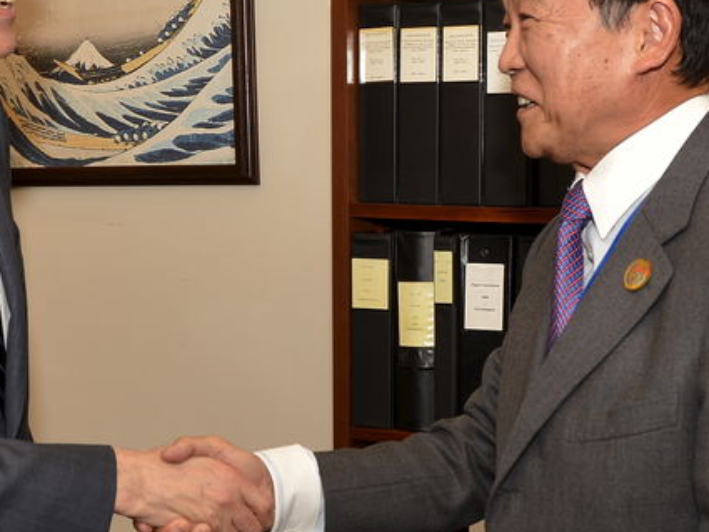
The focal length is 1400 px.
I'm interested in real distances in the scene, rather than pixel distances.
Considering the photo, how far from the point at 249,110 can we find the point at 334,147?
60 cm

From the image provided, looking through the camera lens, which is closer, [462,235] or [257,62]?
[462,235]

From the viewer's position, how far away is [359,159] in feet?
8.77

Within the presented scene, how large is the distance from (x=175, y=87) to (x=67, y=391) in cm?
87

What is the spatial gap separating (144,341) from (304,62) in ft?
2.72

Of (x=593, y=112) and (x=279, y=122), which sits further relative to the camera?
(x=279, y=122)

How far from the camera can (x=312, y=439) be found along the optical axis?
10.5 feet

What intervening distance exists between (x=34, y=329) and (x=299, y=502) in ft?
5.79

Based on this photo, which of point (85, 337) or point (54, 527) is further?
point (85, 337)

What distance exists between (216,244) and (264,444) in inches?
19.2

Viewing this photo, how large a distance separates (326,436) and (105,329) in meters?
0.70

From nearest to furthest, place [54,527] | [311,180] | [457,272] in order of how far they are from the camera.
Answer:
1. [54,527]
2. [457,272]
3. [311,180]

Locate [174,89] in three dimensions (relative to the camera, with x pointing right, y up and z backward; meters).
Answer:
(-0.43, 0.42, -3.32)

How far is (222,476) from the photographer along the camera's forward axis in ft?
6.71

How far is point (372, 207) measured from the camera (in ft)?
8.68

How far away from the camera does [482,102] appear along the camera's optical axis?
101 inches

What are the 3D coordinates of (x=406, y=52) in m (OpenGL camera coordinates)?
(0.10, 0.40, -2.60)

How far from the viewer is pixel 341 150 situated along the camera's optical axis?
265 cm

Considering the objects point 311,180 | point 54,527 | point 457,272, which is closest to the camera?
point 54,527

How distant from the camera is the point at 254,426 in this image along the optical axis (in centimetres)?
329

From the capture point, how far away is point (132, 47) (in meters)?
3.37

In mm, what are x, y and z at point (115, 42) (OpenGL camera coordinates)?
(-587, 551, -3402)

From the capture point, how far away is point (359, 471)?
80.1 inches
